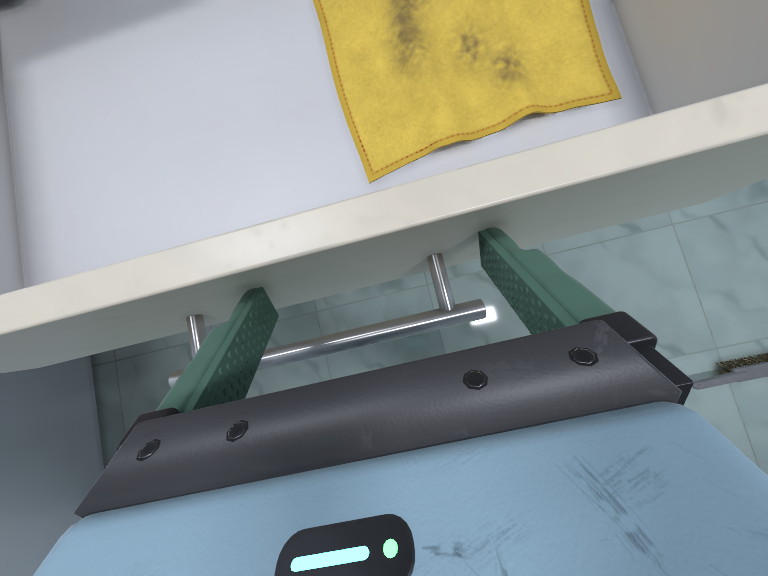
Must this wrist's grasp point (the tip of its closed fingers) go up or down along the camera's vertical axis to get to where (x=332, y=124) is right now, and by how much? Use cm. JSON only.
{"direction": "up", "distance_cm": 12.3}

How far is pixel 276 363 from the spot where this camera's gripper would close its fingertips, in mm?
84

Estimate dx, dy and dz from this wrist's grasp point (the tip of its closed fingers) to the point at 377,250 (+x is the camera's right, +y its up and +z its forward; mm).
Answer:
(3, 11, -18)

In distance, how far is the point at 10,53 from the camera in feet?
0.90

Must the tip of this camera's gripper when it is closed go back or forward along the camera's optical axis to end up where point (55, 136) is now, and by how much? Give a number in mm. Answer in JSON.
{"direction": "forward", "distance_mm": 109}

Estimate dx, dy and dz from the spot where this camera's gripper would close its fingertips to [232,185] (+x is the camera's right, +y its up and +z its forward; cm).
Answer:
(-11.6, 7.7, 8.6)

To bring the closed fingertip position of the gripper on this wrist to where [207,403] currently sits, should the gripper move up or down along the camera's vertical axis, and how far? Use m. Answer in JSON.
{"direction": "down", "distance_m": 0.044}

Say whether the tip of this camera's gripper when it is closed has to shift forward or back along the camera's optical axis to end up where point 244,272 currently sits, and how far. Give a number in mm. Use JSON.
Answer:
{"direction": "back", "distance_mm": 33}

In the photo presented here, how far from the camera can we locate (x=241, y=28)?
0.25 m

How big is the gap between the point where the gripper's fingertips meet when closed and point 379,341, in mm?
45

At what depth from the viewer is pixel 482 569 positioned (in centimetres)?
3.5

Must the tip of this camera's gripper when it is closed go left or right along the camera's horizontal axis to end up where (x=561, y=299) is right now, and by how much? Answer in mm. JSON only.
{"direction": "right", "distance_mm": 59}

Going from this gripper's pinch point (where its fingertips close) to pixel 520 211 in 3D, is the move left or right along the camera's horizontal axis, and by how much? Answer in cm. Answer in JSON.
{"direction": "right", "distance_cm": 6.4}

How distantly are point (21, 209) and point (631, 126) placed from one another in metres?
0.43

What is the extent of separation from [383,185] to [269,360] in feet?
0.48

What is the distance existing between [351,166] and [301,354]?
146 millimetres

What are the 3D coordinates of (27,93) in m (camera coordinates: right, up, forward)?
(-0.325, 0.177, 0.269)

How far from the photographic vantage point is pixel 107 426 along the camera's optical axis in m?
1.05

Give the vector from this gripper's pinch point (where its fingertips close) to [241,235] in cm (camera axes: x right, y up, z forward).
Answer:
(-5.1, 1.5, -3.4)

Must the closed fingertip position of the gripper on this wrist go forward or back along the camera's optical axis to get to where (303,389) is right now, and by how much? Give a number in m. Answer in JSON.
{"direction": "back", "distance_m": 0.085}
